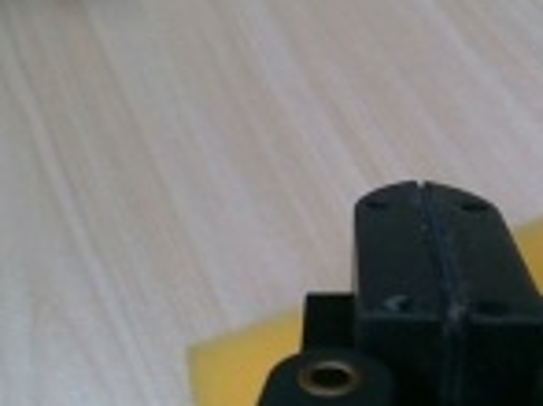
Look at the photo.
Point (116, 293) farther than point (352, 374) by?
Roughly 11.6 cm
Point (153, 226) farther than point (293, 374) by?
Roughly 12.2 cm
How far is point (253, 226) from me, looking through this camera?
Roughly 18.5 cm
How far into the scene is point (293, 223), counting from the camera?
Roughly 18.2 cm
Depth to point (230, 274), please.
Roughly 18.0 cm
